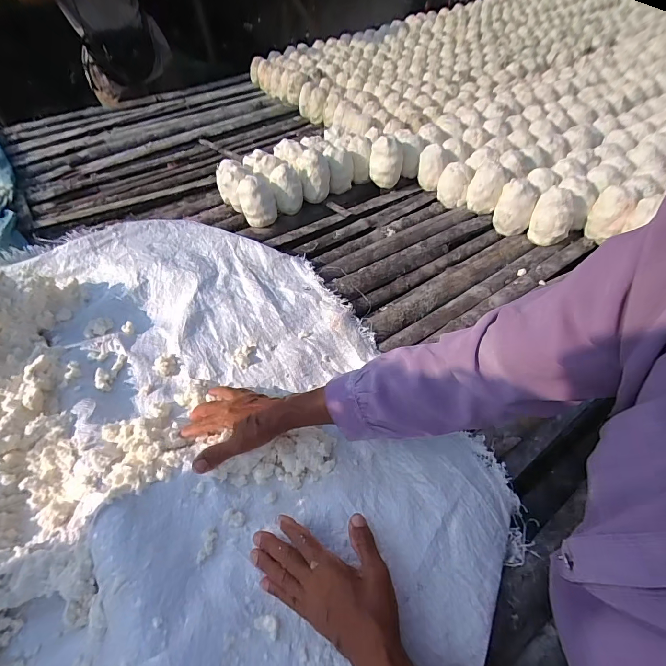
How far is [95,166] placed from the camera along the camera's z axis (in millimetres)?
1110

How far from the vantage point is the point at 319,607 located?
1.183 ft

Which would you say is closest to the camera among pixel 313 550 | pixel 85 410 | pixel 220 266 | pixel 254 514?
pixel 313 550

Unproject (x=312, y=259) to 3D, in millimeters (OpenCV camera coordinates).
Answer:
(-45, -159, 803)

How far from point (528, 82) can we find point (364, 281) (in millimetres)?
927

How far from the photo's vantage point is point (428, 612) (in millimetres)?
376

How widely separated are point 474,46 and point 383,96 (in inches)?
20.88

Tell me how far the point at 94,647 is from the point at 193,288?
0.524 metres

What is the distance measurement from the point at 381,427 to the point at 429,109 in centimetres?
99.6

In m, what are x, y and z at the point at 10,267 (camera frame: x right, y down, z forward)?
(-0.632, -0.129, 0.729)

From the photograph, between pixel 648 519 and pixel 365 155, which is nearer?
pixel 648 519

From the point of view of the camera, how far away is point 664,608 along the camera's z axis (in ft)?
0.583

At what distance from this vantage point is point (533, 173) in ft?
2.653

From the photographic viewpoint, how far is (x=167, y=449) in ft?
1.668

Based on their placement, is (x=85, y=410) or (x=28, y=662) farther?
(x=85, y=410)

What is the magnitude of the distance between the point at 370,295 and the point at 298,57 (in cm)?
108.9

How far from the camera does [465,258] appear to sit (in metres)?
0.796

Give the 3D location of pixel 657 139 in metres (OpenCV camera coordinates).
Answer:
(0.744, -0.444, 0.852)

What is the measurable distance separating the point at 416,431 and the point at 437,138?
2.614 ft

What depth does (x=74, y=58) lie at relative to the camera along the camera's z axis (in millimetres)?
1458

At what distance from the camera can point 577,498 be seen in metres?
0.447

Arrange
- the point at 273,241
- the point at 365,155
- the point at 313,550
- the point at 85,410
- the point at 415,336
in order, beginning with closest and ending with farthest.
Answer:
the point at 313,550
the point at 85,410
the point at 415,336
the point at 273,241
the point at 365,155

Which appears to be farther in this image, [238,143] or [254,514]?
[238,143]
